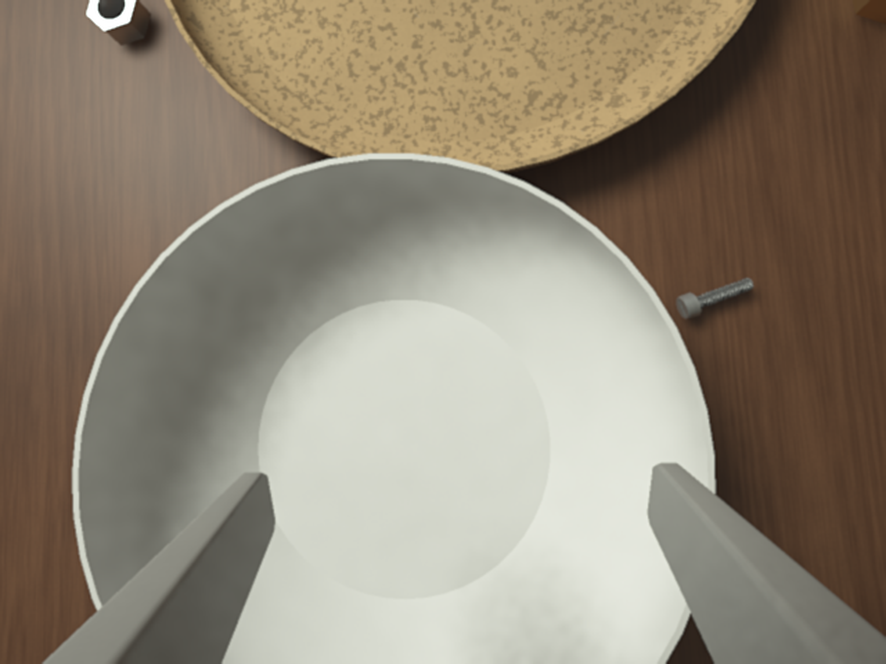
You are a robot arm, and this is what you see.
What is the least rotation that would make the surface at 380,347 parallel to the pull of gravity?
Approximately 90°.
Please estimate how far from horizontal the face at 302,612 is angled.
Approximately 26°.
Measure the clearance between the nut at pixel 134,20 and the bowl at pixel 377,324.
Approximately 10 cm.
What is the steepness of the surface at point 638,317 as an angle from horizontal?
Approximately 74°.
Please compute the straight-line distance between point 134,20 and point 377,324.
Approximately 14 cm.
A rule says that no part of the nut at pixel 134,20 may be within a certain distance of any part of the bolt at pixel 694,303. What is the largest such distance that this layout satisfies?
Approximately 21 cm.
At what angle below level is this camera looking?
Approximately 83°.
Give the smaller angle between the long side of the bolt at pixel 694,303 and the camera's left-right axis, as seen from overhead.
Approximately 20°.
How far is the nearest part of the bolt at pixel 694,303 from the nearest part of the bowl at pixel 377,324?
Approximately 3 cm.
